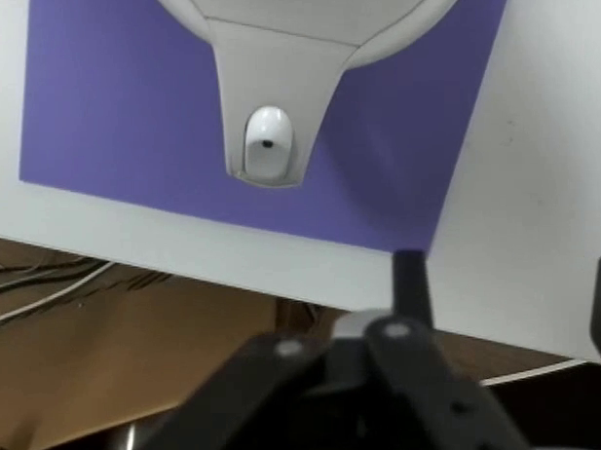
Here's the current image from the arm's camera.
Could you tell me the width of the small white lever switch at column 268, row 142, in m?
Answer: 0.017 m.
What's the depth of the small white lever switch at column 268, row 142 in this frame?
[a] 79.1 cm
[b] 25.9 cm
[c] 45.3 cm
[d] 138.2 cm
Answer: b
